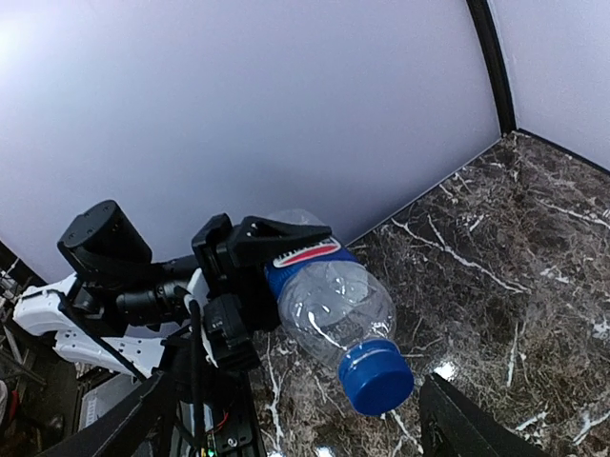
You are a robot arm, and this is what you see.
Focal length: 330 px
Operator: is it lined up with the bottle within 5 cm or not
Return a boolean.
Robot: True
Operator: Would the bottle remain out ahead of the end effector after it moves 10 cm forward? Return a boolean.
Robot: False
